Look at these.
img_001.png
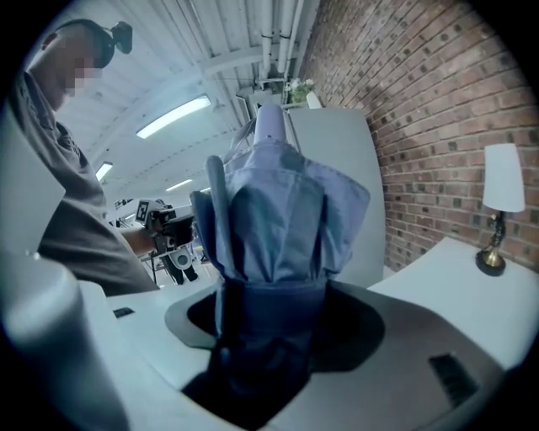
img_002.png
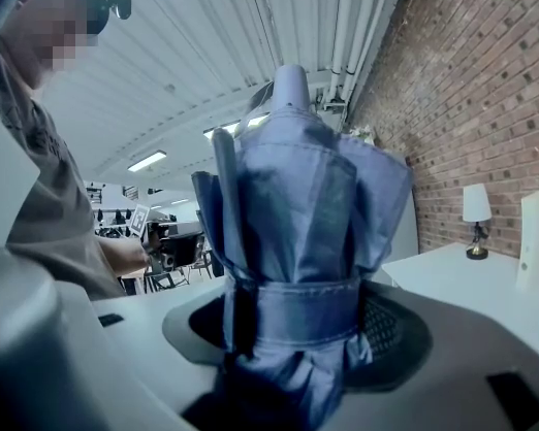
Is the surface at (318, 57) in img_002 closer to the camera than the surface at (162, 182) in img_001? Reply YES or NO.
YES
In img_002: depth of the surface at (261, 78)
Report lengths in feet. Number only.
5.2
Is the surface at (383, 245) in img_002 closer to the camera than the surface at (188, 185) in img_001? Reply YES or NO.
YES
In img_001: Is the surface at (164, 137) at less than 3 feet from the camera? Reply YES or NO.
NO
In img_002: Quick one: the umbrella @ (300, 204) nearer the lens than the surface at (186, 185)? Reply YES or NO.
YES
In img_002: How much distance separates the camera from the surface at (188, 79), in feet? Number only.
4.6
